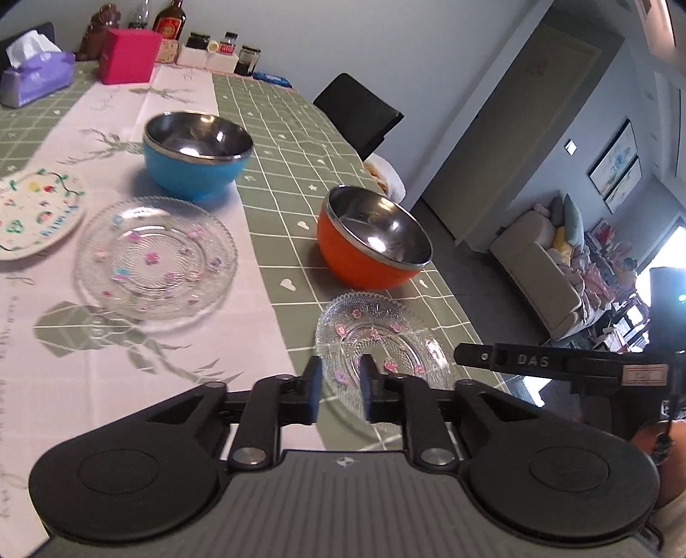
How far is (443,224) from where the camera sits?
2726mm

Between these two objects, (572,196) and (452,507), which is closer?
(452,507)

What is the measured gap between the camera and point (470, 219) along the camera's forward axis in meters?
2.462

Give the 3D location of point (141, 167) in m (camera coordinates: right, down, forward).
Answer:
(-0.249, -0.146, 0.316)

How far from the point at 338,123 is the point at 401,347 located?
0.679 metres

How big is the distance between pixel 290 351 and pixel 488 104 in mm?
2901

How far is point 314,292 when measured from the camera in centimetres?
31.4

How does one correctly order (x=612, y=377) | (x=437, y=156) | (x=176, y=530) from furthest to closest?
(x=437, y=156) > (x=612, y=377) > (x=176, y=530)

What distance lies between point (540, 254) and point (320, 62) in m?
2.101

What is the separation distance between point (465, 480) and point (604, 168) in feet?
11.732

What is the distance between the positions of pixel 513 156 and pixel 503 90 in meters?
0.668

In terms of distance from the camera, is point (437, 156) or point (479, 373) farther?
point (437, 156)

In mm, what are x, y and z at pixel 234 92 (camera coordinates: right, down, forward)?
(-271, -479, 653)

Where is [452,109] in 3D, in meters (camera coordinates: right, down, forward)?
(0.513, -0.843, 1.296)

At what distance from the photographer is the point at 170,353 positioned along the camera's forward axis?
0.661 ft

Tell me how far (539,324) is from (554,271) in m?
0.471

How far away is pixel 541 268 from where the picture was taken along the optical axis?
2.148 metres

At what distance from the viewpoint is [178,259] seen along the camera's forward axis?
0.855ft

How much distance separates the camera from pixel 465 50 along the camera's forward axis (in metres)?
1.048

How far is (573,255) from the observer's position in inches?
100.77

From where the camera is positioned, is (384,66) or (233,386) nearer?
(233,386)

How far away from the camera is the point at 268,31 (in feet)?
2.575

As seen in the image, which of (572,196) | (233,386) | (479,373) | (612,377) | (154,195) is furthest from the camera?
(572,196)
